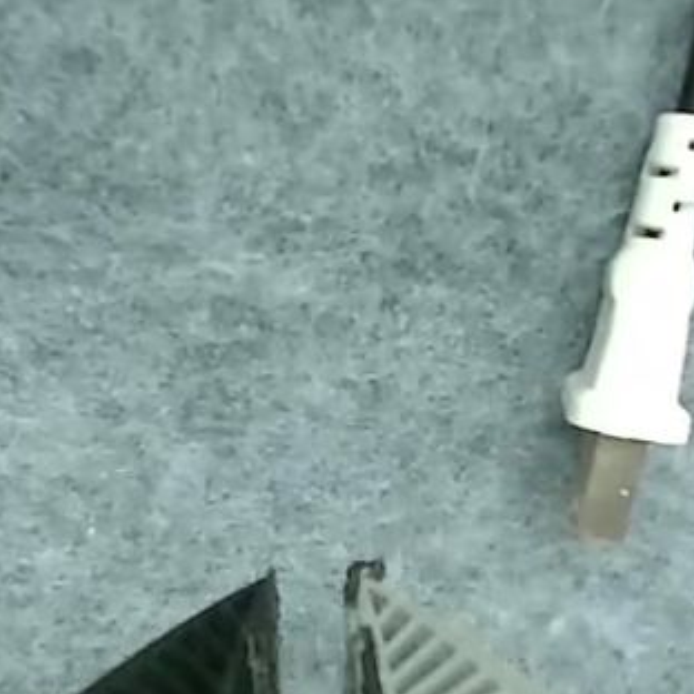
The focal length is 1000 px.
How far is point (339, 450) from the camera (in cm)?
14.6
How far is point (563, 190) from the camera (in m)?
0.130
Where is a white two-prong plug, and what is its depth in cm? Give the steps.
Position in the image: (626, 390)
Edges: (624, 440), (650, 147)
Span in pixels = √((650 − 624)² + (440 − 147)²) = 294 px
Physical span ≈ 3.6 cm
Depth = focal length × physical span ÷ span in pixels = 1000 × 3.6 ÷ 294 = 12.2 cm
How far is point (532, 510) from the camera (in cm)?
14.9
